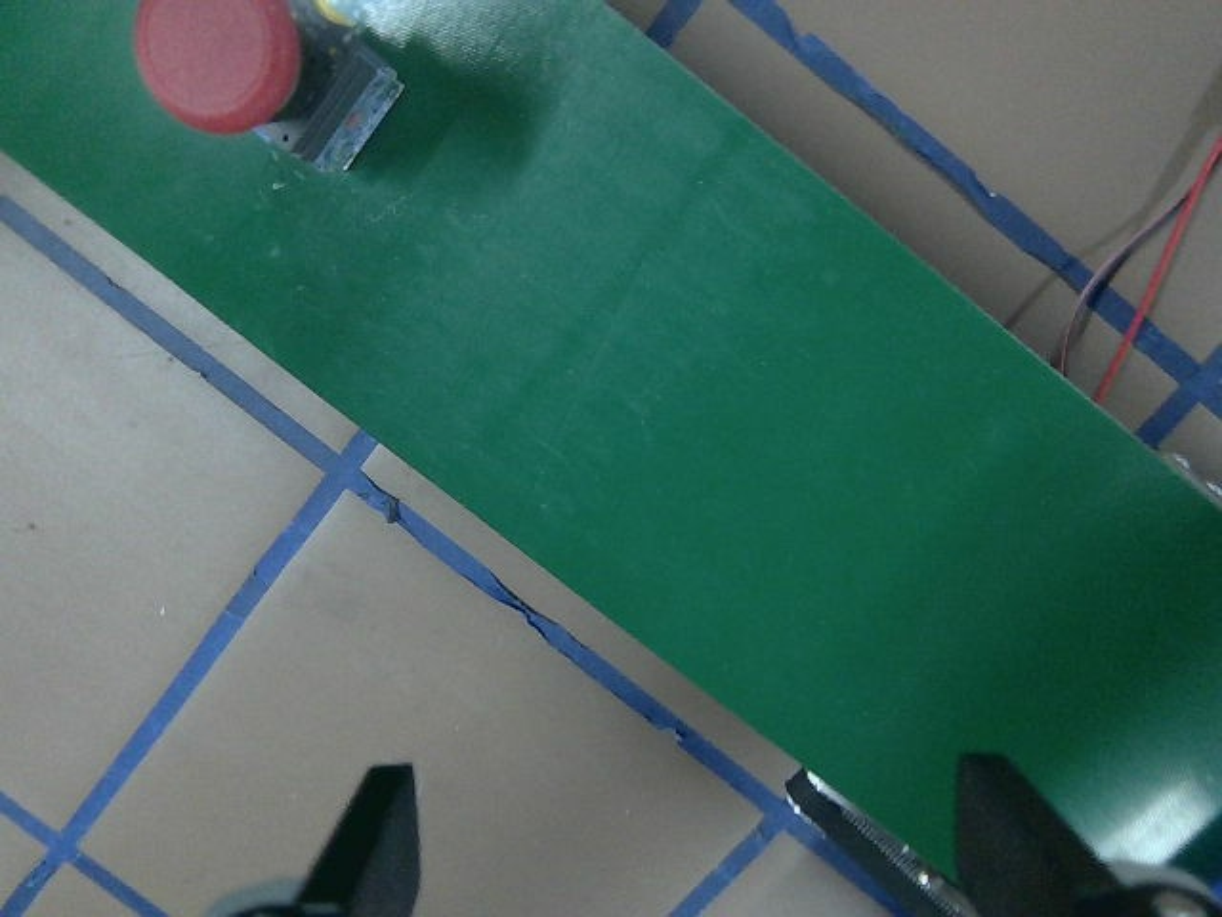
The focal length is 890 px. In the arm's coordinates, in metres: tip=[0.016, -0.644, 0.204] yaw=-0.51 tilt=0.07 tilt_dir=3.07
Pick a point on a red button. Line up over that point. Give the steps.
Red button: at (218, 62)
Where the gripper would land: (679, 579)
Error right in the picture: about -0.104 m
Error up in the picture: about 0.145 m
Picture right, in the arm's axes = (cos(yaw), sin(yaw)) = (cos(-0.51), sin(-0.51)) = (0.873, -0.488)
Picture up, in the arm's axes = (-sin(yaw), cos(yaw)) = (0.488, 0.873)
Move = error right * picture right + error up * picture up = -0.104 * (0.873, -0.488) + 0.145 * (0.488, 0.873) = (-0.020, 0.177) m
New position = tip + move = (0.016, -0.644) + (-0.020, 0.177) = (-0.004, -0.467) m
Distance to move = sqrt((-0.020)^2 + 0.177^2) = 0.178 m
Lined up already (within 0.02 m)? 0.178 >= 0.02, so no
